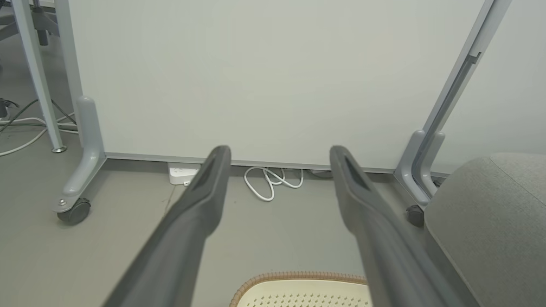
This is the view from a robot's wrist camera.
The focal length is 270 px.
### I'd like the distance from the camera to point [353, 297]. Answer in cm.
~47.7 centimeters

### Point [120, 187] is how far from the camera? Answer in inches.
~30.2 inches

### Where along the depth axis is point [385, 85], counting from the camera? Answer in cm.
~71.4 centimeters

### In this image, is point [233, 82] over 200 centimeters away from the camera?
No

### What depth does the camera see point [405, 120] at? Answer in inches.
~31.0 inches

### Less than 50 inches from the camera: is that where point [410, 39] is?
Yes

